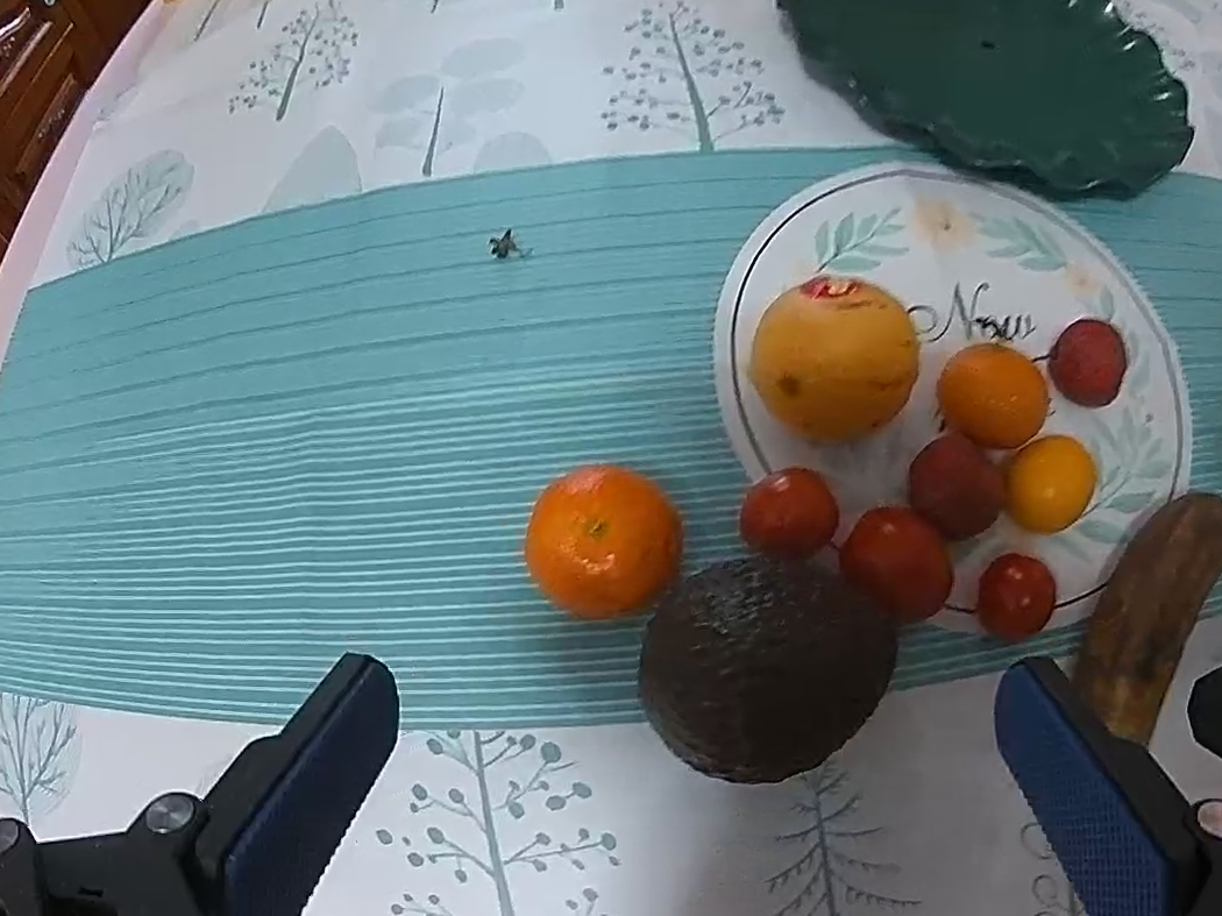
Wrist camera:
Operator: For the dark green plate seen at (960, 47), the stationary target, which direction must the dark avocado be moved horizontally in the image?
Robot: right
Operator: Is the dark avocado supposed to come closer to the camera or go farther from the camera to get to the dark green plate seen at (960, 47)?
Robot: farther
Operator: compared to the large yellow fruit seen at (838, 347), is the dark green plate seen at (960, 47) closer to or farther from the camera?
Robot: farther
Operator: Is the large yellow fruit seen at (838, 347) narrower than 2 cm or not? Write 1 for yes and 0 for no.
Robot: 0
Operator: which way should the large yellow fruit seen at (838, 347) move sideways to be horizontally centered in the image? one word please.
Robot: left
Operator: Is the measured width of the dark avocado below 9 cm? Write 1 for yes and 0 for no.
Robot: 1
